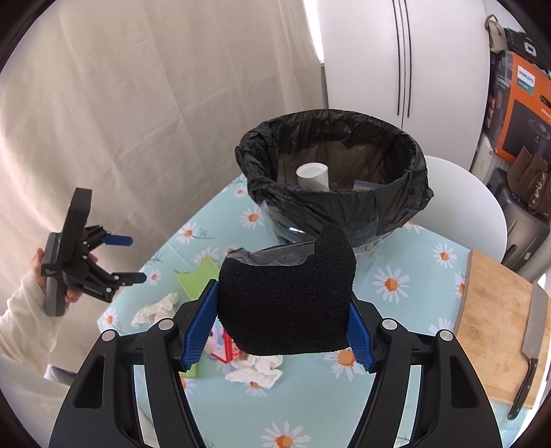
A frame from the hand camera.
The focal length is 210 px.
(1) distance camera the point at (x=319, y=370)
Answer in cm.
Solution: It's roughly 23.8 centimeters from the lens.
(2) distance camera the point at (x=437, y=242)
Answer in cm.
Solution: It's roughly 31.9 centimeters from the lens.
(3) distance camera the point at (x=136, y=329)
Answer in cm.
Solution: It's roughly 31.8 centimeters from the lens.
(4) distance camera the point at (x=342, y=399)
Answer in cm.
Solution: It's roughly 20.3 centimeters from the lens.
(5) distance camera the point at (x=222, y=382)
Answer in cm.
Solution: It's roughly 24.7 centimeters from the lens.
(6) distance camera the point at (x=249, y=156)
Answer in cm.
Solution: It's roughly 26.0 centimeters from the lens.
